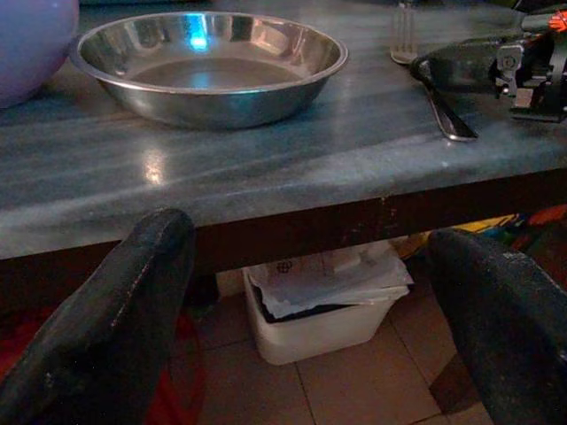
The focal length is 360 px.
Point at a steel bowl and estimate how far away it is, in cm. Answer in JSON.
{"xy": [217, 70], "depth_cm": 24.8}
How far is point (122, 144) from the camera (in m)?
0.177
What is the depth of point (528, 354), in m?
0.063
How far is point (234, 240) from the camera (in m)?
0.177
